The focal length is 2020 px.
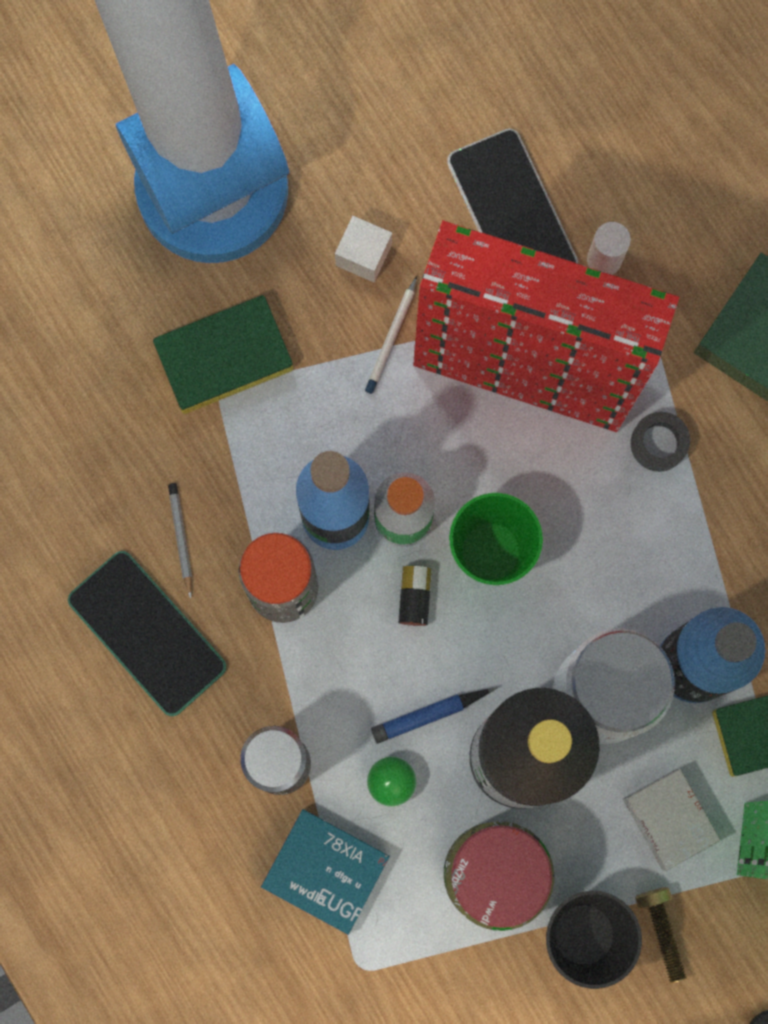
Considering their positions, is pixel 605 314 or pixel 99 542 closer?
pixel 605 314

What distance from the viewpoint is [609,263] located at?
1.784m

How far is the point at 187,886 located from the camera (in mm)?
1738

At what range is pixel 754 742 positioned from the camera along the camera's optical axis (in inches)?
68.31

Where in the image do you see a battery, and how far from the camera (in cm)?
[415, 595], 175.2 cm

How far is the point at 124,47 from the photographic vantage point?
149.7cm

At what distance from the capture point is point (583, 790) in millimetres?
1752

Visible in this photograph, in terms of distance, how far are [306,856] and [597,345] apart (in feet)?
1.666

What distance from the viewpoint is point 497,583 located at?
1.699m

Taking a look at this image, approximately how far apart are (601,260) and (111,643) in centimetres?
54.5

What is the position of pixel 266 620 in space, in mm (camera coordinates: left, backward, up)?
(103, -1775, -95)

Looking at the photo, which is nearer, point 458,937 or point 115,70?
point 458,937

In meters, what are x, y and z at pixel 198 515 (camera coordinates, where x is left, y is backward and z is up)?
(0.164, -1.789, -0.003)

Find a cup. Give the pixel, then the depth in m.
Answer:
(593,939), 1.729 m

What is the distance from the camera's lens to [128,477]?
179.4 centimetres

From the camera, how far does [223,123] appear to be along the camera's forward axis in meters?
1.629

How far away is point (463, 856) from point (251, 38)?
30.33 inches

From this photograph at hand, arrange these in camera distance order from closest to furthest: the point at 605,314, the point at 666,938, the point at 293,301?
the point at 605,314, the point at 666,938, the point at 293,301

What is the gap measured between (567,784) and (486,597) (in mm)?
306
